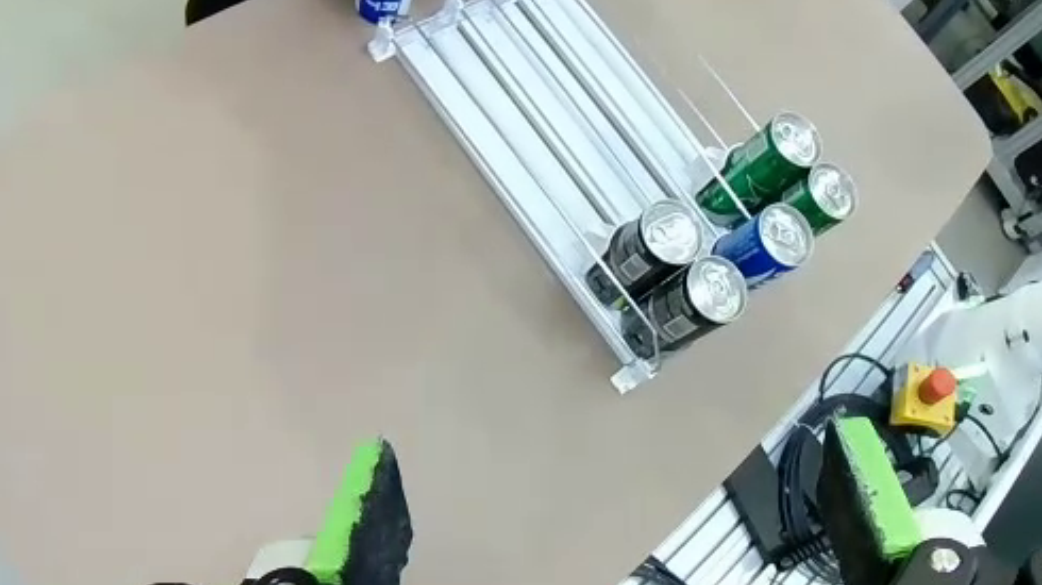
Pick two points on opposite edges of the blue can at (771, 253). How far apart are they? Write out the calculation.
True span ≈ 4.9 cm
Endpoints: (749, 221), (785, 274)
Span in the image = √((785 − 749)² + (274 − 221)²) = 64 px
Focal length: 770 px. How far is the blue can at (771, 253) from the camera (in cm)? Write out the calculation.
Distance = focal length × true span / span in the image = 770 × 4.9 / 64 = 59.0 cm
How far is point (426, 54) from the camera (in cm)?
67.9
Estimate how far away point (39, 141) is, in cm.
52.9
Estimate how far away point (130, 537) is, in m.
0.46
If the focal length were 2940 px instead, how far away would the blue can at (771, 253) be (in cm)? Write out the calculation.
Distance = focal length × true span / span in the image = 2940 × 4.9 / 64 = 225.1 cm
